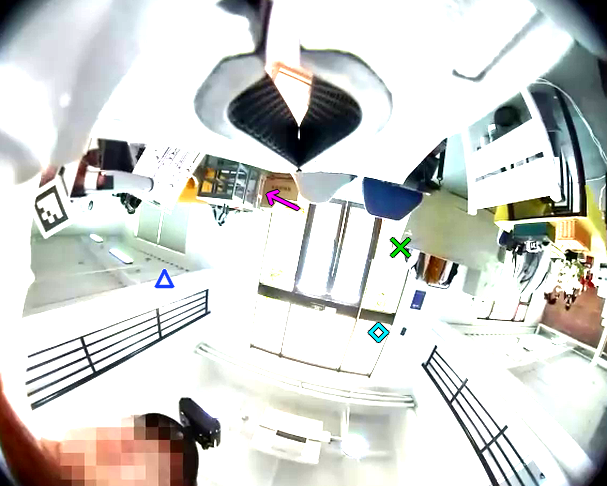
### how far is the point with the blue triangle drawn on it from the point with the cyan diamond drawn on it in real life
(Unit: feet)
Around 16.7 ft

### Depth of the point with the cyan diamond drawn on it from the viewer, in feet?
Around 11.8 ft

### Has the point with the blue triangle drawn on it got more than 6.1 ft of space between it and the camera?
Yes

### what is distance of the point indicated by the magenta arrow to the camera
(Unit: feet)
Around 9.8 ft

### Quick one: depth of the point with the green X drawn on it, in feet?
Around 11.4 ft

